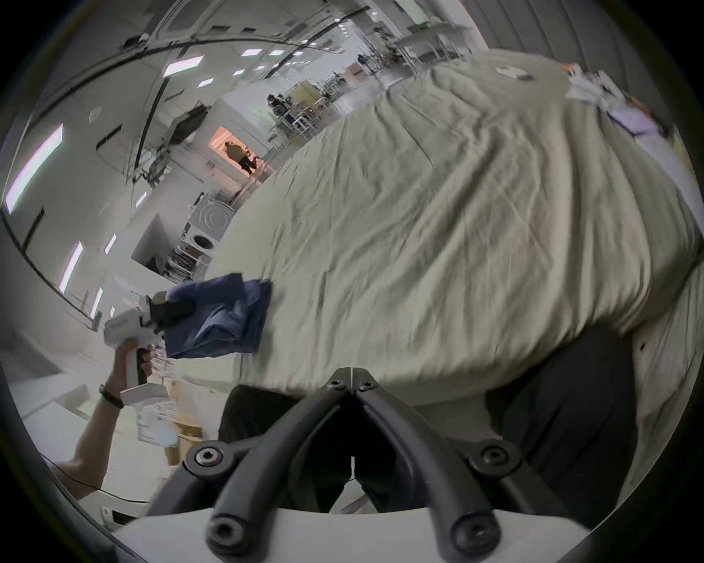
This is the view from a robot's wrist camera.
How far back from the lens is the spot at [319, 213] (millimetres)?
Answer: 409
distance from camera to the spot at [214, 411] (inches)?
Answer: 54
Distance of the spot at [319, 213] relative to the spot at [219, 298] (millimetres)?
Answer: 257
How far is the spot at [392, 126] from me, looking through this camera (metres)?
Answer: 0.42
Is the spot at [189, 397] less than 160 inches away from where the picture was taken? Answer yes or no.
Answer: Yes.
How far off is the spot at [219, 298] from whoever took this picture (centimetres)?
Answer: 33
